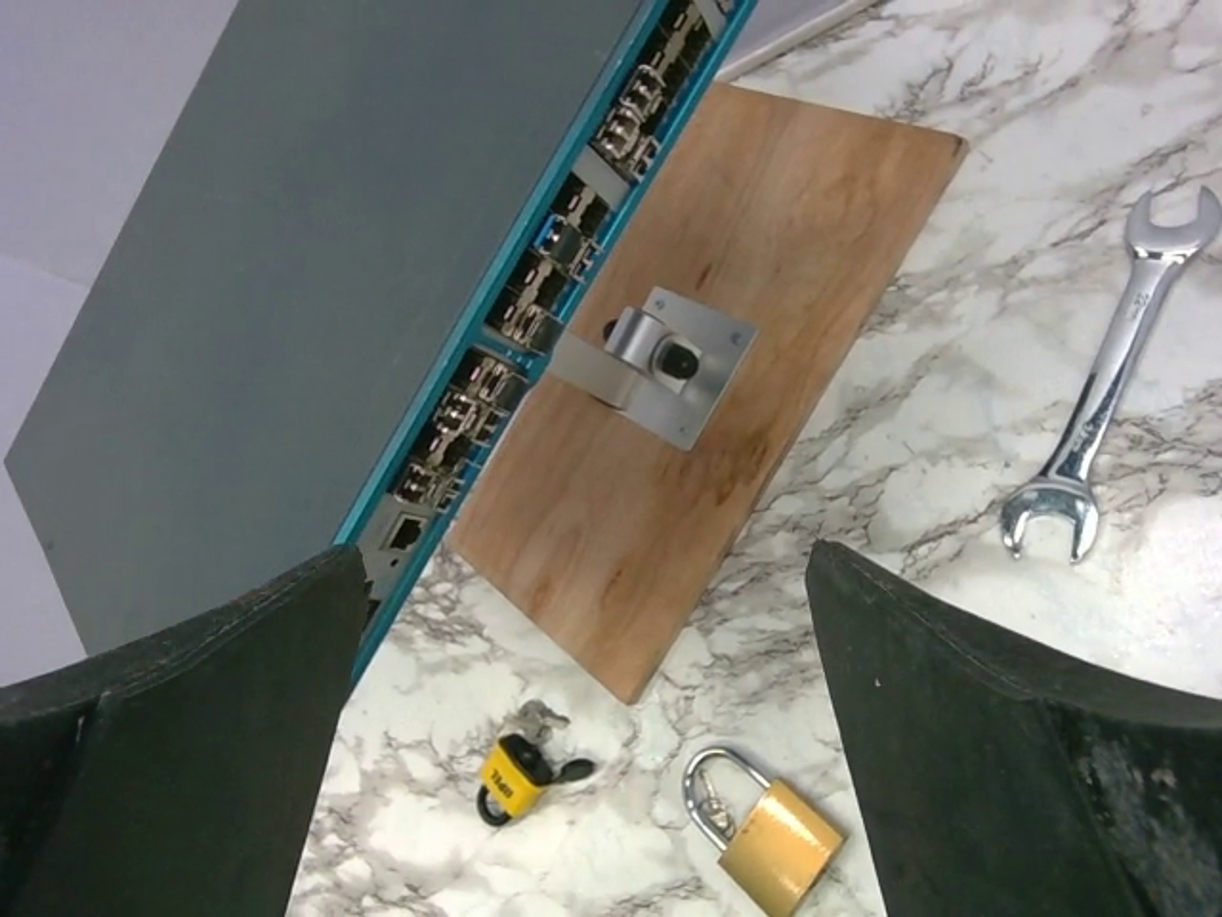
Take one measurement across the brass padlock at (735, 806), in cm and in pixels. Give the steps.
Actual size ≈ 10.1 cm
Edges: (691, 762), (813, 884)
Size in the image = sqrt((813 - 691)^2 + (884 - 762)^2) = 173 px
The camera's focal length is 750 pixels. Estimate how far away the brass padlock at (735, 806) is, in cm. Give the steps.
Distance = focal length * actual size / size in the image = 750 * 10.1 / 173 = 43.8 cm
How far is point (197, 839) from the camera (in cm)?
8.7
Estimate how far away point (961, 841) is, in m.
0.085
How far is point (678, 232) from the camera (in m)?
0.587
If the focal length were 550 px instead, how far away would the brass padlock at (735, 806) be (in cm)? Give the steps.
Distance = focal length * actual size / size in the image = 550 * 10.1 / 173 = 32.1 cm
